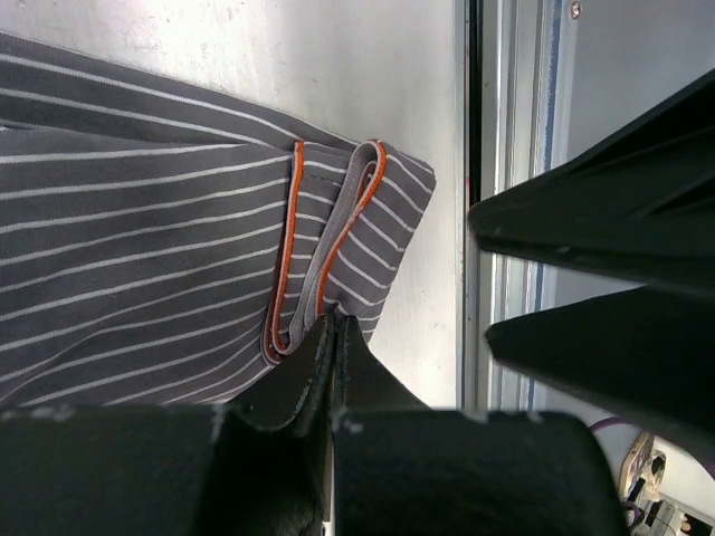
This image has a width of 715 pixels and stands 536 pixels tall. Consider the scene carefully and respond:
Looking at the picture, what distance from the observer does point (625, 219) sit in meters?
0.083

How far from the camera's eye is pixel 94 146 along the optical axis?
10.6 cm

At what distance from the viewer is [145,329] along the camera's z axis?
12.4 centimetres

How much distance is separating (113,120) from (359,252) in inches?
3.10

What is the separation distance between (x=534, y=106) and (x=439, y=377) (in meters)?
0.172

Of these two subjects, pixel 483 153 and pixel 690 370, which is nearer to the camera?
pixel 690 370

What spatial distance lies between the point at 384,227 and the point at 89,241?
8.5 centimetres

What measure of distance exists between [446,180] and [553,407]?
0.912ft

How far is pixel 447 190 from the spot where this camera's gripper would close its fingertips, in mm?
103

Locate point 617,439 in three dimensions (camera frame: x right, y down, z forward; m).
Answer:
(0.369, 0.234, 0.612)

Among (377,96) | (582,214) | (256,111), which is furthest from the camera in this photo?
(377,96)

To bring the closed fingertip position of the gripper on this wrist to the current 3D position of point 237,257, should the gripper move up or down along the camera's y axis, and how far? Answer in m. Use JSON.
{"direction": "up", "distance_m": 0.022}

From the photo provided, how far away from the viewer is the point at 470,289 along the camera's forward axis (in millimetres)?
285

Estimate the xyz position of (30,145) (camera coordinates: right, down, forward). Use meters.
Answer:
(-0.073, -0.029, 0.098)

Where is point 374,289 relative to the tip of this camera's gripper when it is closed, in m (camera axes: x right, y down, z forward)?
(0.012, -0.011, 0.001)

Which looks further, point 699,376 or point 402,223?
point 402,223

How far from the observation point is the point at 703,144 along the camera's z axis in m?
0.091

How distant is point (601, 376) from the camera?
4.51 inches

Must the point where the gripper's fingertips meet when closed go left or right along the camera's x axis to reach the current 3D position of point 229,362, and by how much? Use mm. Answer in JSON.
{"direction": "left", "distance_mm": 37}

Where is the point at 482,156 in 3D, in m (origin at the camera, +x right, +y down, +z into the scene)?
(0.073, -0.067, 0.253)

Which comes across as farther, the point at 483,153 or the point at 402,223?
the point at 483,153

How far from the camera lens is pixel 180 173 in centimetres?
12.1

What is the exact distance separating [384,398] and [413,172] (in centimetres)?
8.7

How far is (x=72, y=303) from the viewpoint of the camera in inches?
4.31

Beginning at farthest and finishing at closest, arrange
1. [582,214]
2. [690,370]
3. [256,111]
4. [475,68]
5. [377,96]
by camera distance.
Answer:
[475,68] > [377,96] > [256,111] > [690,370] > [582,214]

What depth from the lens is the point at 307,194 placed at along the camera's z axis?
0.147 metres
